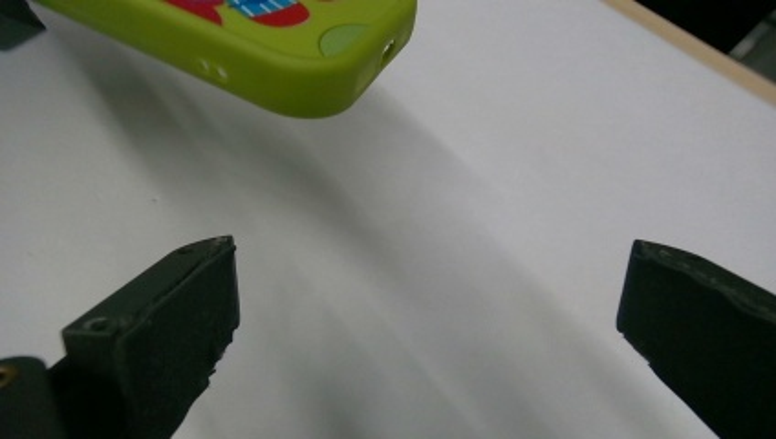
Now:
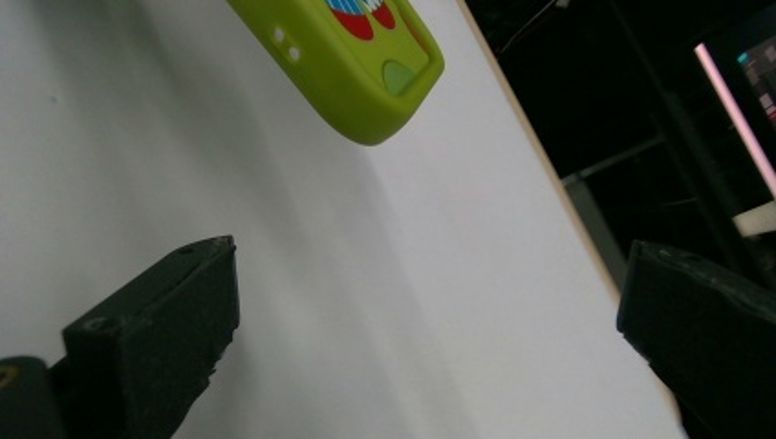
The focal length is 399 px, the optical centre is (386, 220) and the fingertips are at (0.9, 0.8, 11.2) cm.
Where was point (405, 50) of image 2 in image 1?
[357, 9]
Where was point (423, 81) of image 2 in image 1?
[381, 24]
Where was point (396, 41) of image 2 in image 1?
[344, 7]
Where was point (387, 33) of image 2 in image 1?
[330, 6]
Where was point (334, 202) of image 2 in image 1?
[396, 187]
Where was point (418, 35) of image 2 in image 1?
out of view
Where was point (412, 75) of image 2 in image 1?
[367, 27]
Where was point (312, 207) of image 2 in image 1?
[373, 200]
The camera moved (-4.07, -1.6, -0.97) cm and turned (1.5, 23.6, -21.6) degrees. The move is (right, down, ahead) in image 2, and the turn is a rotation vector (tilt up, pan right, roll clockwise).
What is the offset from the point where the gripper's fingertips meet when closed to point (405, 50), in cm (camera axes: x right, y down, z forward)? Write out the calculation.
In image 1: (357, 9)
Lens distortion: small
Without the rotation = (357, 9) rotated by (-1.5, -23.6, 21.6) degrees = (271, -21)
Disparity in x = 271 - 405 = -134 px
Pixels from centre = 271 - 386 = -115 px
Depth = (focal length * move right - pixels from centre * move ahead) / disparity = (399 * (-4.07) - (-115) * (-0.97)) / (-134) = (-1623.93 - 111.55) / (-134) = -1735.48 / (-134) = 13.0 cm
Right of the camera = (x - centre x) * depth / focal length = (405 - 386) * 13.0 / 399 = 0.6 cm
Down from the camera = (y - centre y) * depth / focal length = (50 - 220) * 13.0 / 399 = -5.5 cm
Offset = (right, down, depth) - fingertips = (0.6, -5.5, 13.0) - (0.9, 0.8, 11.2) = (-0.3, -6.3, 1.8) cm
If I closed now, would that point be between the fingertips? no
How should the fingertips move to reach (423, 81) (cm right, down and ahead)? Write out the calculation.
In image 1: (381, 24)
Lens distortion: small
Without the rotation = (381, 24) rotated by (-1.5, -23.6, 21.6) degrees = (289, 7)
Disparity in x = 289 - 423 = -134 px
Pixels from centre = 289 - 386 = -97 px
Depth = (focal length * move right - pixels from centre * move ahead) / disparity = (399 * (-4.07) - (-97) * (-0.97)) / (-134) = (-1623.93 - 94.09) / (-134) = -1718.02 / (-134) = 12.8 cm
Right of the camera = (x - centre x) * depth / focal length = (423 - 386) * 12.8 / 399 = 1.2 cm
Down from the camera = (y - centre y) * depth / focal length = (81 - 220) * 12.8 / 399 = -4.5 cm
Offset = (right, down, depth) - fingertips = (1.2, -4.5, 12.8) - (0.9, 0.8, 11.2) = (0.3, -5.3, 1.6) cm
If I closed now, would that point be between the fingertips? no
